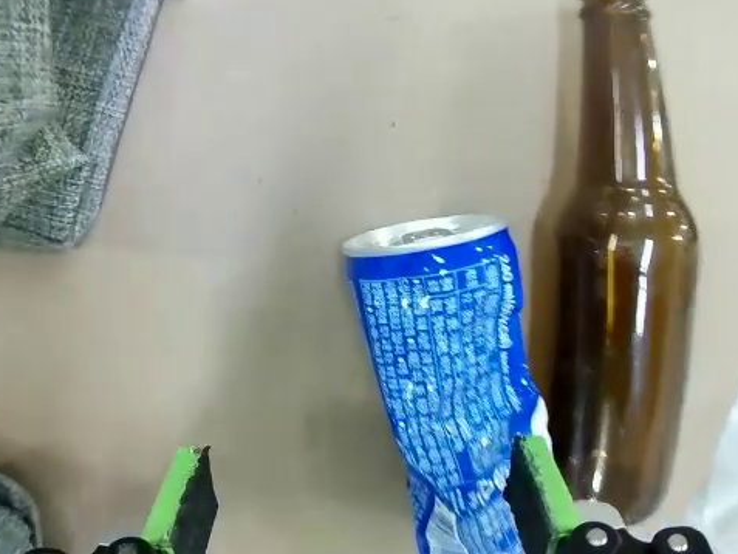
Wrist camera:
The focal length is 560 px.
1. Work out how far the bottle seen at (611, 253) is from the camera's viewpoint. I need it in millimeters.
165
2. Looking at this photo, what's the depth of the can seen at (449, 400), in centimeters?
15.6
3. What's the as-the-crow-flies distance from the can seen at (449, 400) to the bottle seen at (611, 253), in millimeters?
70
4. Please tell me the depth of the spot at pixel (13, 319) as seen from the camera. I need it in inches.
6.8
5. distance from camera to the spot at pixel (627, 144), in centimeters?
16.4
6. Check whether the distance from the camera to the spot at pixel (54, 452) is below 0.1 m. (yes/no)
No
